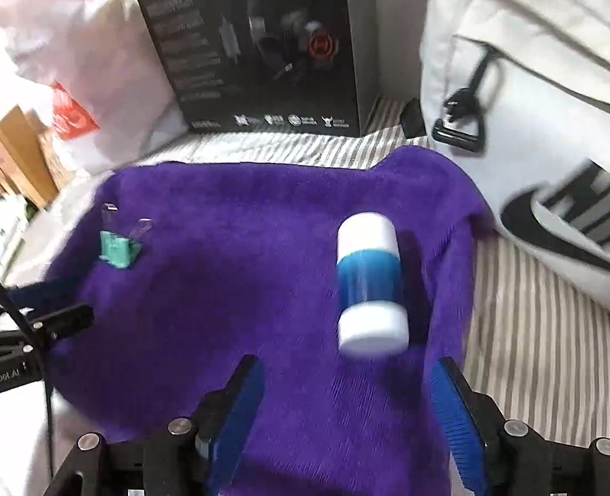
ok so the container at (x=371, y=283) and the towel at (x=246, y=299), which one is further away from the camera in this shot
Use a full sentence.
Answer: Of the container at (x=371, y=283) and the towel at (x=246, y=299), the more remote from the camera is the towel.
Could you work out the distance between the point at (x=609, y=209) and the clip at (x=120, y=248)? Roughly is fine. Use a full sentence.
Answer: Going straight from the point at (x=609, y=209) to the clip at (x=120, y=248) covers 34 cm.
Tell me the distance from the viewpoint to the clip at (x=120, y=248). Roughly is fine. Use a full sentence.
Answer: The camera is separated from the clip at (x=120, y=248) by 25 cm.
Which is the closer of the two, the point at (x=609, y=209) or the point at (x=512, y=355)? Use a full sentence.
Answer: Of the point at (x=609, y=209) and the point at (x=512, y=355), the lower depth value goes to the point at (x=609, y=209).
How far is the point at (x=242, y=472) from where the picture was taken? Roughly is fine. Use a full sentence.
Answer: The camera depth at the point at (x=242, y=472) is 14 cm.
